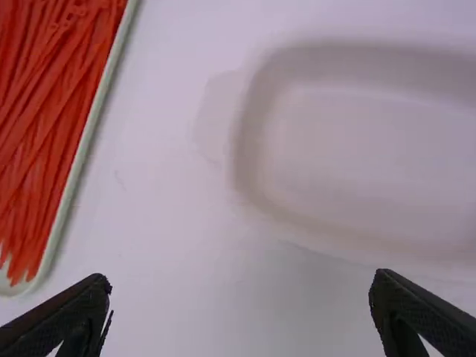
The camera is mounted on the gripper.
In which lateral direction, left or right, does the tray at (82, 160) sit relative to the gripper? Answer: Left
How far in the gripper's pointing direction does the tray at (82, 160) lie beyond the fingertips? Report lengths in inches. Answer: 6.5 in
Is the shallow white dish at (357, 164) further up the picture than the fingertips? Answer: Yep
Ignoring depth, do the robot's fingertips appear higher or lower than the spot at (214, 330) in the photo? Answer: Higher
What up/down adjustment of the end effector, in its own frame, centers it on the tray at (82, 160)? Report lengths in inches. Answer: 0.8 in down
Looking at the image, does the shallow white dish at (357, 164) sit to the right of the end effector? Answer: Yep
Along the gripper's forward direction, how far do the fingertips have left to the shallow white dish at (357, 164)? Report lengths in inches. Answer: 5.0 in
